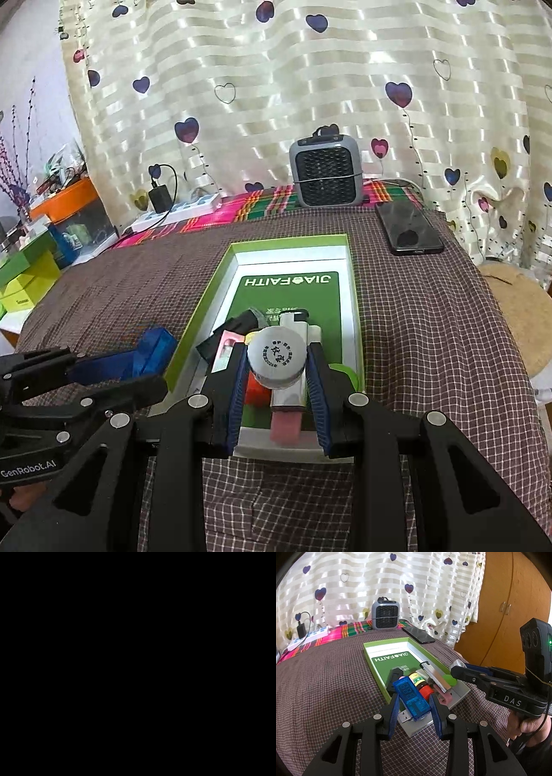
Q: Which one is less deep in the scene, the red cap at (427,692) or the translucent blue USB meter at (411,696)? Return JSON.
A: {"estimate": "translucent blue USB meter"}
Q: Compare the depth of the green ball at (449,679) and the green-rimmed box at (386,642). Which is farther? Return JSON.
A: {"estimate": "green-rimmed box"}
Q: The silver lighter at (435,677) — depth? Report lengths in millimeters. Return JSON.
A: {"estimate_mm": 196}
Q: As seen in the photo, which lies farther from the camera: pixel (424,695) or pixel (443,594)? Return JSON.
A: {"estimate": "pixel (443,594)"}
